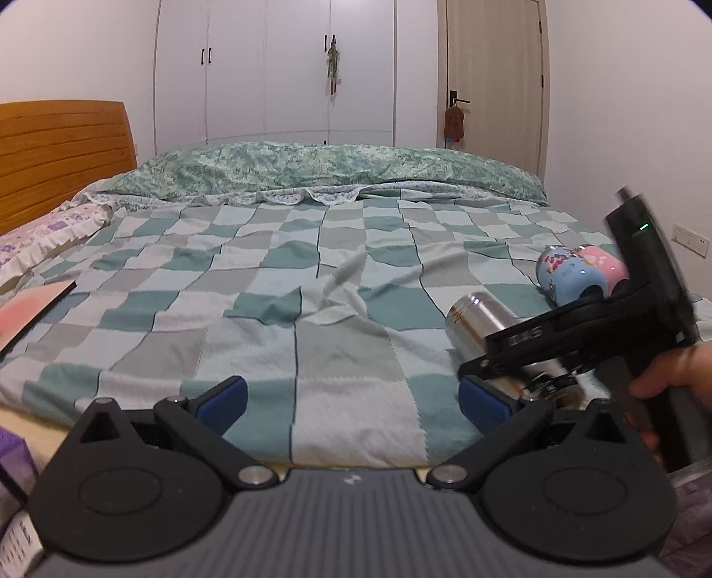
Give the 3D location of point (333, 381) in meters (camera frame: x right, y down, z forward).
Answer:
(-0.019, 0.076, 0.287)

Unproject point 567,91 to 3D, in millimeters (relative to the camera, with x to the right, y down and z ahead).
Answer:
(1573, -1508, 1749)

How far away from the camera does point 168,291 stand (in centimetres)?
45.9

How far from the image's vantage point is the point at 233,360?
31.1 centimetres

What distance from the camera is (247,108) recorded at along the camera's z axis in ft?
6.39

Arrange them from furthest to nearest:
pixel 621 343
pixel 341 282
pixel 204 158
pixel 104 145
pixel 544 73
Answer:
pixel 544 73 > pixel 104 145 > pixel 204 158 > pixel 341 282 > pixel 621 343

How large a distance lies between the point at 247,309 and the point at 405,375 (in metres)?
0.20

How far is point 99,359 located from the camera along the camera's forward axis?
29.7cm

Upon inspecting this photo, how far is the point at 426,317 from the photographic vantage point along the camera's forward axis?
1.342ft

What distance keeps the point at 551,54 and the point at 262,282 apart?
2.84 meters

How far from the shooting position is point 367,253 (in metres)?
0.55

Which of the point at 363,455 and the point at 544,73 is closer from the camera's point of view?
the point at 363,455

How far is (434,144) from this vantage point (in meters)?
2.14

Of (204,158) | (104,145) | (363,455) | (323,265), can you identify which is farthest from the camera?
(104,145)

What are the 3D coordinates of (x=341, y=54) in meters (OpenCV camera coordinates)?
(-0.088, -1.624, 1.817)

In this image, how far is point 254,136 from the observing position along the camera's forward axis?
2.04m

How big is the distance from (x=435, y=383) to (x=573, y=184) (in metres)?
2.40

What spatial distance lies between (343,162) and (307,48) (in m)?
1.40

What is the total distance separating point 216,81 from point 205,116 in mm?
267

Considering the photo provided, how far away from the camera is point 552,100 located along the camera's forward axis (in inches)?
77.00

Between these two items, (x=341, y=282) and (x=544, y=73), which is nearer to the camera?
(x=341, y=282)

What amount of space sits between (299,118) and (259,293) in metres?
1.97
